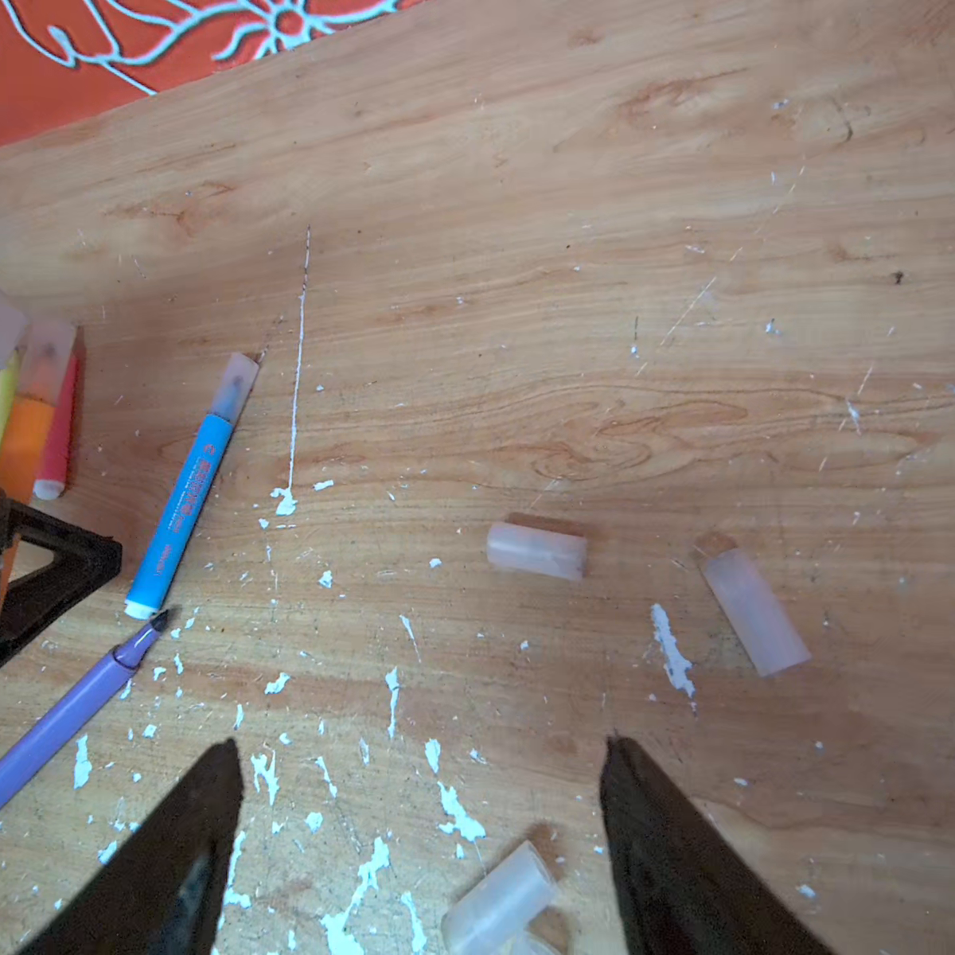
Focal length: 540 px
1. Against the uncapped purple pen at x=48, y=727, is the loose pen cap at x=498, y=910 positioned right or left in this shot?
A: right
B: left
A: right
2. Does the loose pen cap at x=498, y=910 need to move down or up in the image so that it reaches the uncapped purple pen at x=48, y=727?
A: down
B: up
B: up
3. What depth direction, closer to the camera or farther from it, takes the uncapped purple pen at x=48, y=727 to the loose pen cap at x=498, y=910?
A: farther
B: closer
B: closer
